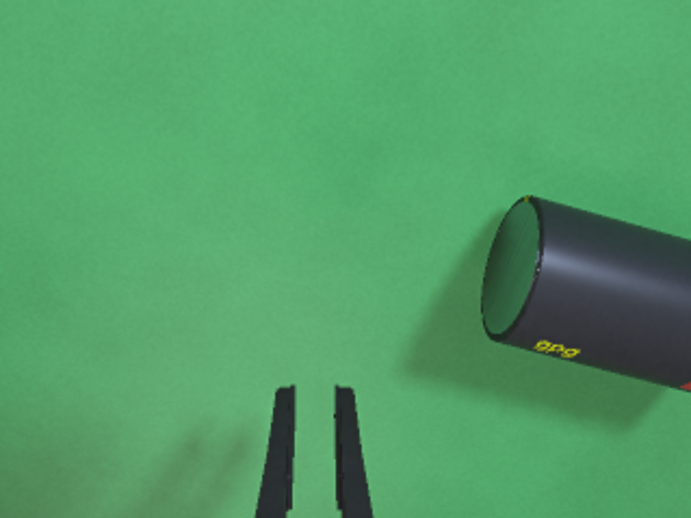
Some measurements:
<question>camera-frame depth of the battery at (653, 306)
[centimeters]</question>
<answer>11 cm.</answer>
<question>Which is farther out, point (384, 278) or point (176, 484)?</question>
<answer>point (176, 484)</answer>
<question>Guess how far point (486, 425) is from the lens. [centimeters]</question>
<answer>Somewhere near 16 cm.</answer>
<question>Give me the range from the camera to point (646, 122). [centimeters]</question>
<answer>It's about 12 cm away.</answer>
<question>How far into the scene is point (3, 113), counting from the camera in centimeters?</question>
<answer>Roughly 12 cm from the viewpoint.</answer>
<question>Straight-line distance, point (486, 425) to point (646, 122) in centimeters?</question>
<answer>Around 7 cm, point to point.</answer>
